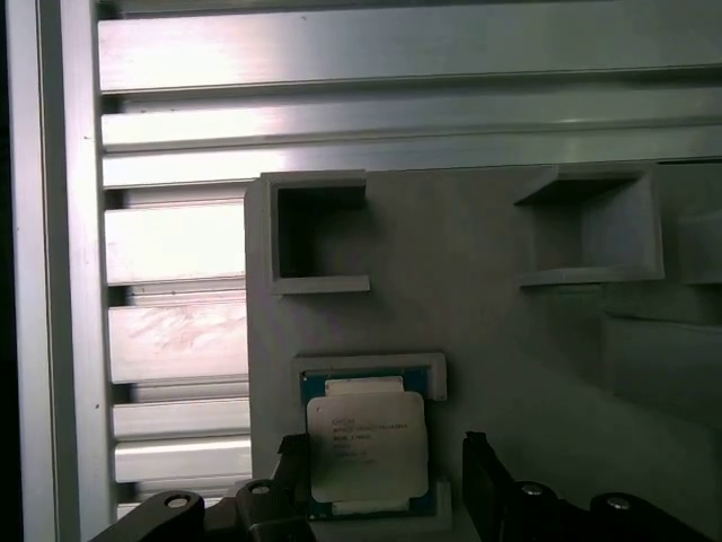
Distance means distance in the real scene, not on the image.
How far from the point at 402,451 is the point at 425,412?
0.021 m

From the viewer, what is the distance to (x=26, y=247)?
181 millimetres

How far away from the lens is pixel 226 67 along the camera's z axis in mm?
186

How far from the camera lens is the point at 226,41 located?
186 mm

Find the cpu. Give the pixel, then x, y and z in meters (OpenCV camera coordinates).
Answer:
[368,447], at (0.003, 0.061, 0.160)

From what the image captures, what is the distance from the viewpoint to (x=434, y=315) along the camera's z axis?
178mm

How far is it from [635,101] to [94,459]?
271 millimetres

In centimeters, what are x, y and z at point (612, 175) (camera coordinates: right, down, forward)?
(8.1, -3.2, 14.3)

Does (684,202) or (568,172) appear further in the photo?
(684,202)

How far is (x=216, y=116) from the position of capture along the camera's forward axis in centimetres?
18.7

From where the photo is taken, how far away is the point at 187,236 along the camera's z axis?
0.604ft

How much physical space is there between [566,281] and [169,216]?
152 mm

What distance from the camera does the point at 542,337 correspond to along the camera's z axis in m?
0.178

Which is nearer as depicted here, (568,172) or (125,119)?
(568,172)

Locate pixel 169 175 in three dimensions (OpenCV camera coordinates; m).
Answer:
(-0.078, -0.041, 0.185)

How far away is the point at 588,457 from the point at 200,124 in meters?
0.209

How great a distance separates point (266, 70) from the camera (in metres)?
0.186
